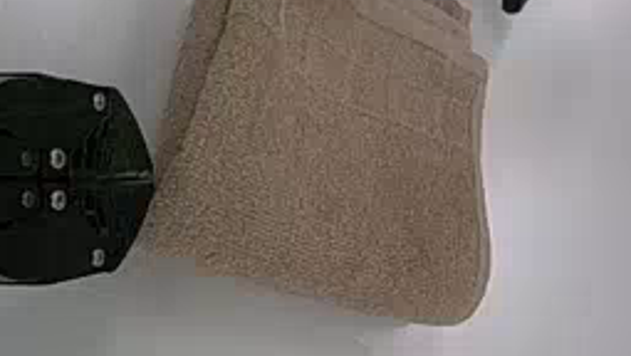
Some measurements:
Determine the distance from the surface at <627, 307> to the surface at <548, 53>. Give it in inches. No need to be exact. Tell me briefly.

Measured point to point, the surface at <627, 307> and the surface at <548, 53> are 8 in apart.

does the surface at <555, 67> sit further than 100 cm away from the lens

no

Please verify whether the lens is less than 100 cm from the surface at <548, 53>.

yes

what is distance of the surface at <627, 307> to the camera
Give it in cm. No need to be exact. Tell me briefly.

The distance from the camera to the surface at <627, 307> is 41 cm.

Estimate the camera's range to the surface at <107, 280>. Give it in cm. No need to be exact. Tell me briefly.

Along the camera's viewing axis, the surface at <107, 280> is 22 cm out.

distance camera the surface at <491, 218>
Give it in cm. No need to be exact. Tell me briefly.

The range from the camera to the surface at <491, 218> is 35 cm.

